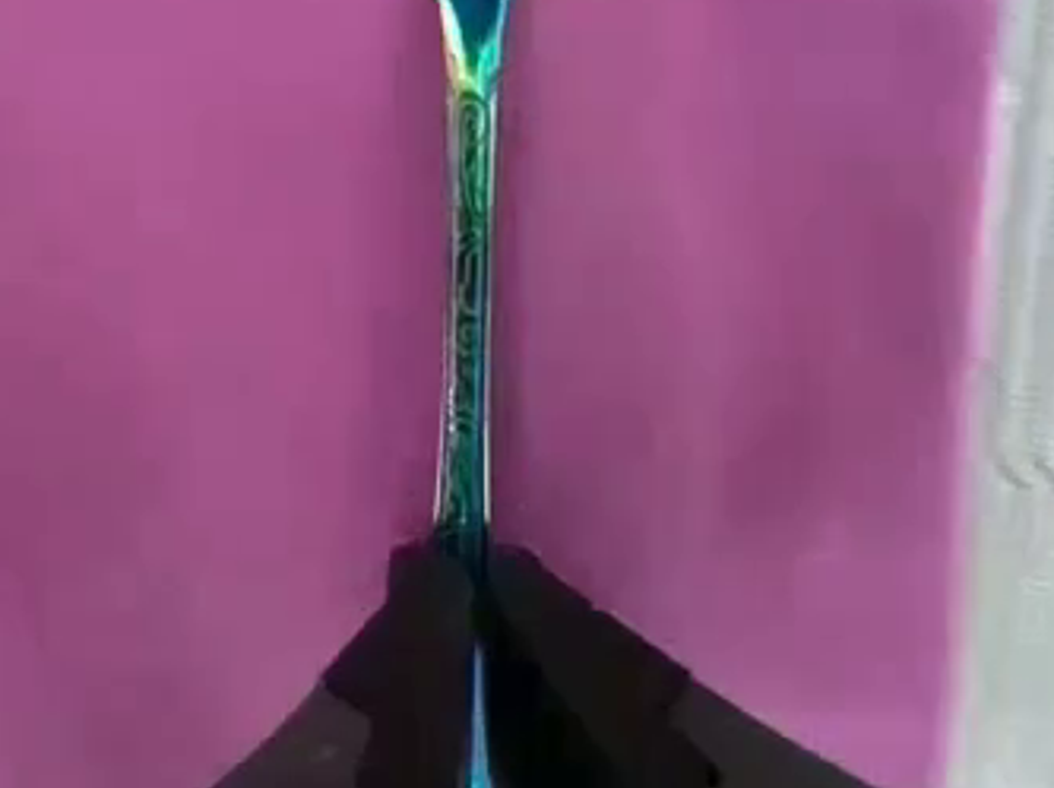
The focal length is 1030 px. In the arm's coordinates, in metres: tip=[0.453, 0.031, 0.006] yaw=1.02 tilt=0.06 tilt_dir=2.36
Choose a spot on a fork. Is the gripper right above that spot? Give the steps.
Fork: pixel (466, 327)
Where the gripper would land: (476, 574)
Gap right in the picture ≈ -0.002 m
Gap up in the picture ≈ 0.028 m
Picture right, in the arm's axes = (cos(yaw), sin(yaw)) = (cos(1.02), sin(1.02)) = (0.523, 0.852)
Picture up, in the arm's axes = (-sin(yaw), cos(yaw)) = (-0.852, 0.523)
Move = gap right * picture right + gap up * picture up = -0.002 * (0.523, 0.852) + 0.028 * (-0.852, 0.523) = (-0.025, 0.013) m
Target = tip + move = (0.453, 0.031) + (-0.025, 0.013) = (0.428, 0.044) m
Length of the move = sqrt((-0.025)^2 + 0.013^2) = 0.028 m
Lined up (within 0.02 m)? 0.028 >= 0.02, so no
